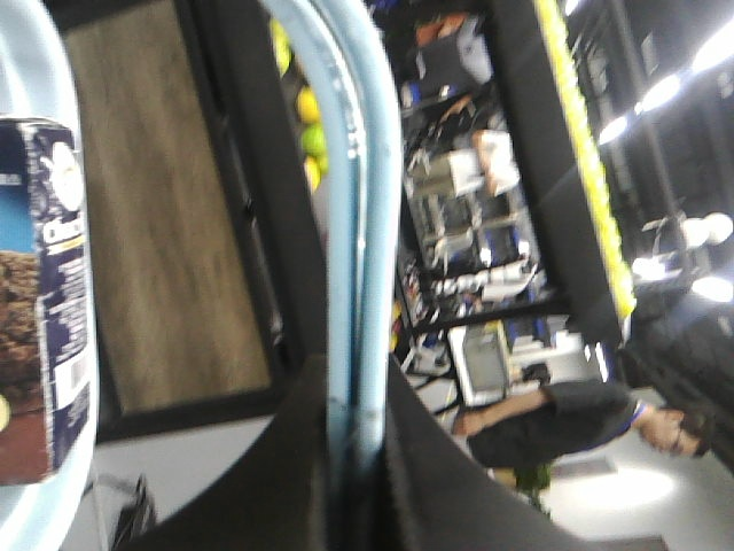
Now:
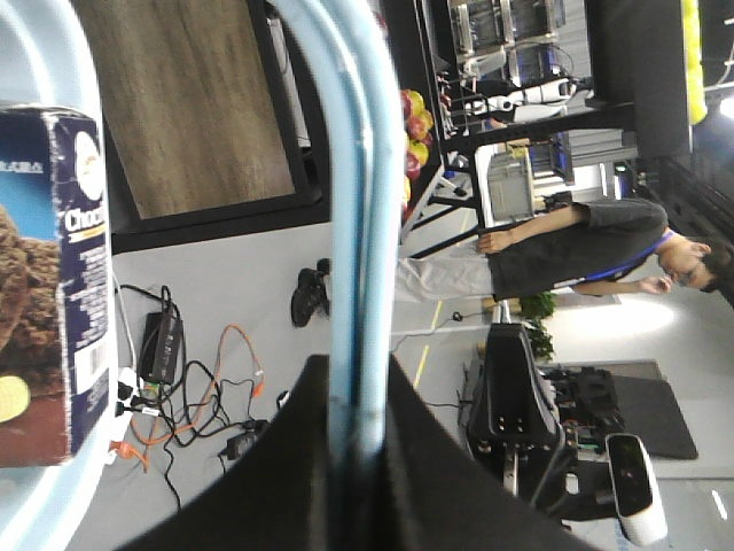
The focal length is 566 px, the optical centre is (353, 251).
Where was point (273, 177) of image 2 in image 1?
[251, 371]
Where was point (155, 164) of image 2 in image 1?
[142, 362]
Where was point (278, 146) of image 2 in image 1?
[256, 343]
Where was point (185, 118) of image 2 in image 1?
[173, 320]
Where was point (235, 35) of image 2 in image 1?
[222, 251]
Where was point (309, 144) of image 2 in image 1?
[284, 340]
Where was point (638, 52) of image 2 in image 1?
[566, 257]
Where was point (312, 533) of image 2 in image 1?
on the gripper
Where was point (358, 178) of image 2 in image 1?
moved
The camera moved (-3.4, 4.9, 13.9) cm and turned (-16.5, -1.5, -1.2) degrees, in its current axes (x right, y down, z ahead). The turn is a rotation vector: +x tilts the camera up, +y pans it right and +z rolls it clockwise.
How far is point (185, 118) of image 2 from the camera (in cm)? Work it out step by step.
In image 1: (173, 320)
Lens distortion: small
Corrected for the turn = (173, 320) rotated by (16.5, 1.5, 1.2) degrees = (188, 152)
Shift in y = 152 - 118 = 34 px
Pixels from centre = 152 - 251 = -99 px
Depth = (focal length * move down - pixels from centre * move ahead) / shift = (566 * 4.9 - (-99) * 13.9) / 34 = (2773.4 - (-1376.1)) / 34 = 4149.5 / 34 = 122.0 cm
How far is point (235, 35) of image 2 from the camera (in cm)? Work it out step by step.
In image 1: (222, 251)
Lens distortion: small
Corrected for the turn = (222, 251) rotated by (16.5, 1.5, 1.2) degrees = (234, 81)
Shift in y = 81 - 35 = 46 px
Pixels from centre = 81 - 251 = -170 px
Depth = (focal length * move down - pixels from centre * move ahead) / shift = (566 * 4.9 - (-170) * 13.9) / 46 = (2773.4 - (-2363)) / 46 = 5136.4 / 46 = 111.7 cm
